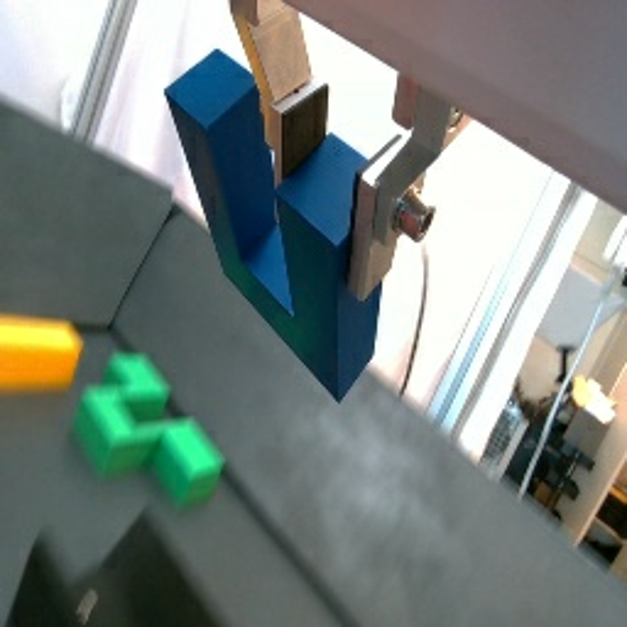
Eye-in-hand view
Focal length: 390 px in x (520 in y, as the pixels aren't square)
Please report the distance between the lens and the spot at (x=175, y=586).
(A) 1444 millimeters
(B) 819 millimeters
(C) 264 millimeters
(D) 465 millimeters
C
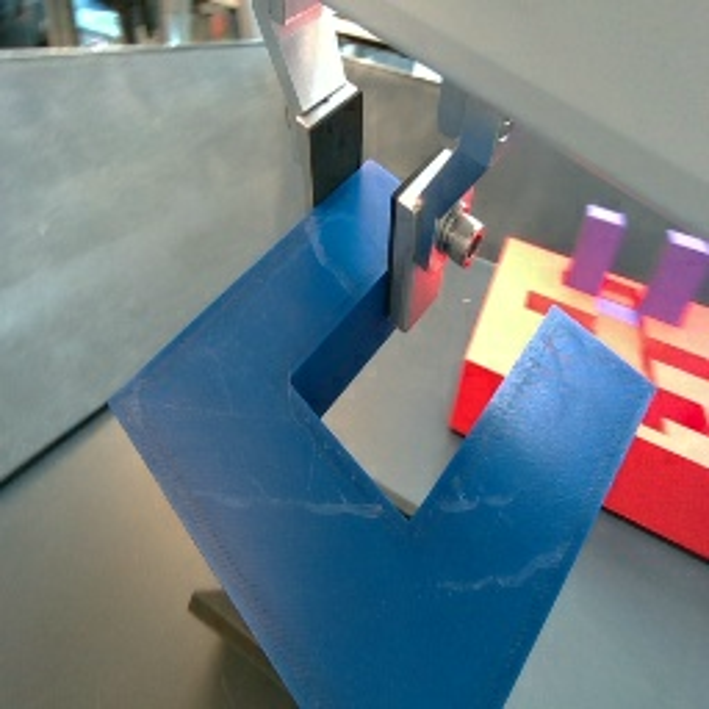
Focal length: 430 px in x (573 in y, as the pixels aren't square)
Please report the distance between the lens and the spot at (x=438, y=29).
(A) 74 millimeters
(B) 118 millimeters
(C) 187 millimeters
A
